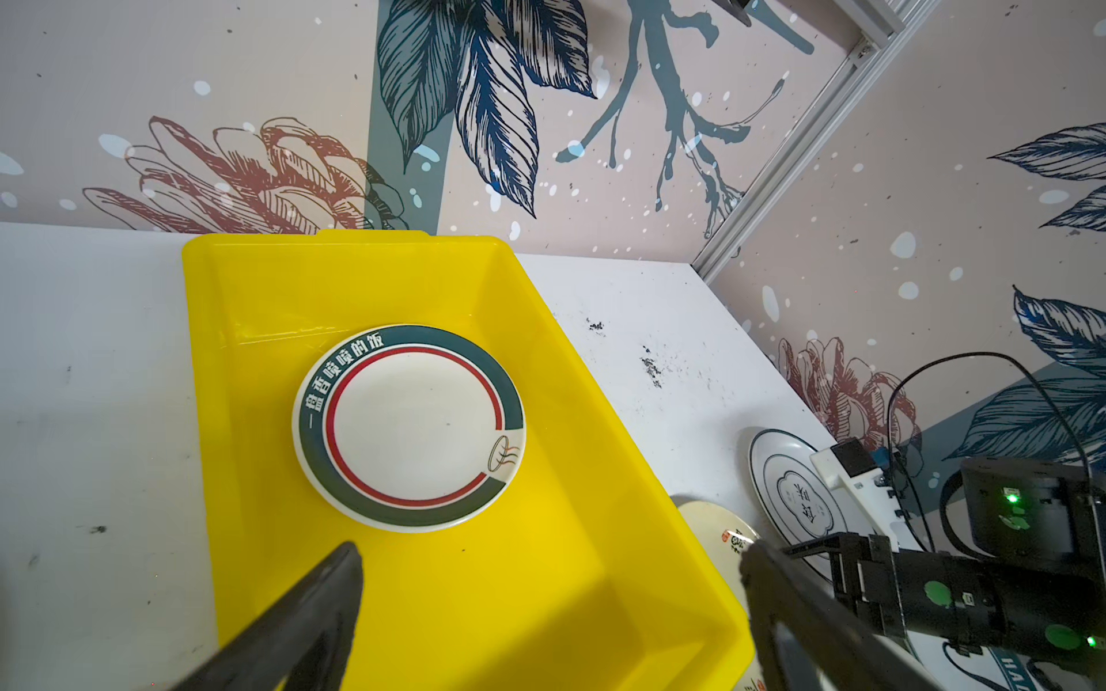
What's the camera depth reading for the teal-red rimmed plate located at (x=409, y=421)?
Approximately 319 mm.

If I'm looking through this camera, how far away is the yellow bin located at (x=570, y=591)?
Approximately 298 mm.

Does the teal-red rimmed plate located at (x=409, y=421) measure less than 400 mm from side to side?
Yes.

